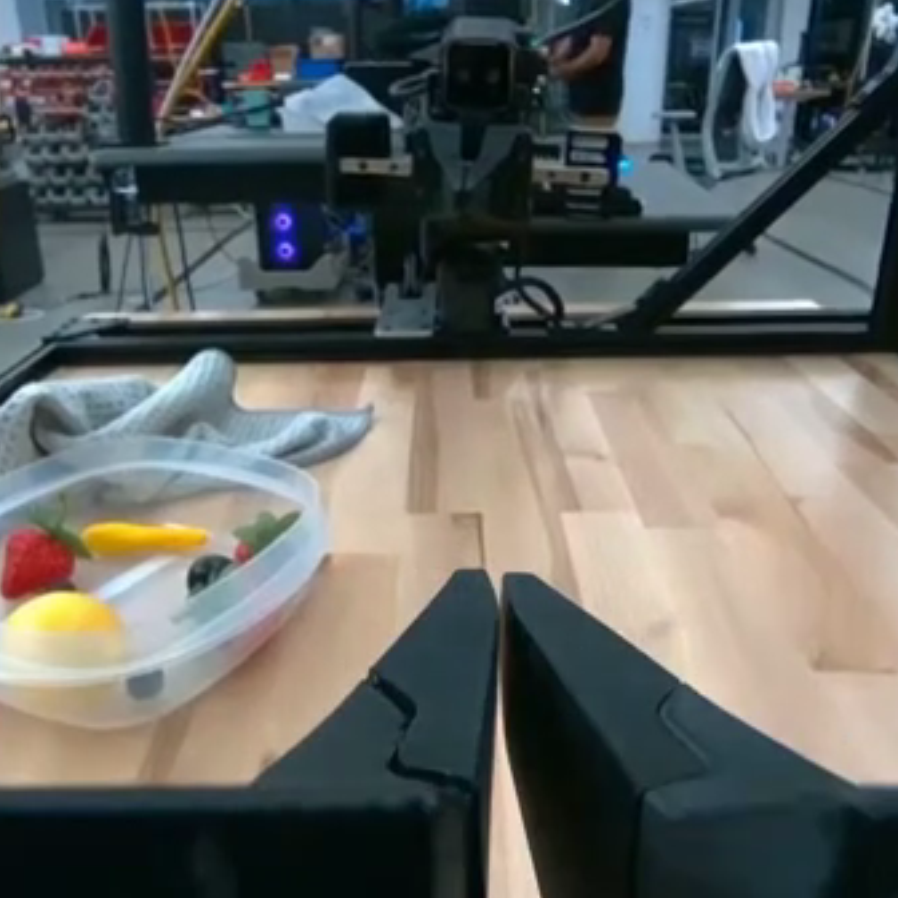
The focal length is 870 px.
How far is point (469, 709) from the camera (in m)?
0.07
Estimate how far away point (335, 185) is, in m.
0.60
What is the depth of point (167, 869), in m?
0.04
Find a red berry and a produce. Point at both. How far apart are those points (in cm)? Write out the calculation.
Red berry: pixel (38, 567), depth ≈ 44.0 cm
Produce: pixel (108, 538), depth ≈ 47.1 cm
Gap in the image plane ≈ 2.7 cm
Depth gap = 47.1 − 44.0 = 3.1 cm
Straight-line distance = √(gap in the image plane² + depth gap²) = √(2.7² + 3.1²) = 4.1 cm
